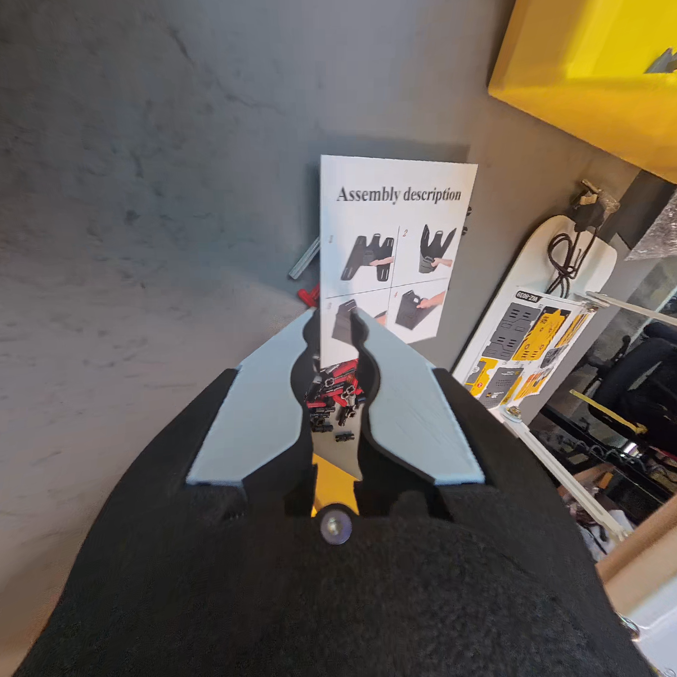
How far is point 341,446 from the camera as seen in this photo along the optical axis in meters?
0.238

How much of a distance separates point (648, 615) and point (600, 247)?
26.2 cm

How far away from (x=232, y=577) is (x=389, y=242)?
144 mm

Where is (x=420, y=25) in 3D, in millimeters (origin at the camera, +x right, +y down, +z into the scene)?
(33, -125, 116)

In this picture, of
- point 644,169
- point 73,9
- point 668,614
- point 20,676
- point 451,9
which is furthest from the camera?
point 644,169

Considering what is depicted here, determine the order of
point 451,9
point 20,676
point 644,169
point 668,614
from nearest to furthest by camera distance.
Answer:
point 20,676 → point 451,9 → point 668,614 → point 644,169

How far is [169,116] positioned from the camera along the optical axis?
0.317 feet

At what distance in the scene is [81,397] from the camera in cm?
12.8

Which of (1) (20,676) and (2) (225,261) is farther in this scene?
(2) (225,261)

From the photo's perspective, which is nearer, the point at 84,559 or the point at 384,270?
the point at 84,559

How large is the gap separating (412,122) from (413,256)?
0.062 metres

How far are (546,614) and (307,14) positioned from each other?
0.547 feet

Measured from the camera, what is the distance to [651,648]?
17.0cm

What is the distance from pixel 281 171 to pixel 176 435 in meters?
0.105

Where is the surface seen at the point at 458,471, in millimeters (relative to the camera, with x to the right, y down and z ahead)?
(27, 29, 65)

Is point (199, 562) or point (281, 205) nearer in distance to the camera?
point (199, 562)

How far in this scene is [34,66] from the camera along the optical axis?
80mm

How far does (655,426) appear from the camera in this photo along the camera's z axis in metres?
1.521

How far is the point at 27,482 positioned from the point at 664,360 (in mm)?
2589

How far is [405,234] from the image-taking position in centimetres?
15.3

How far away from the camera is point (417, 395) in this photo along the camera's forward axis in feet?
0.278

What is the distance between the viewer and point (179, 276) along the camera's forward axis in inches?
4.80

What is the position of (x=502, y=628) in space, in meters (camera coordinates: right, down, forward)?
(0.023, 0.041, 0.041)
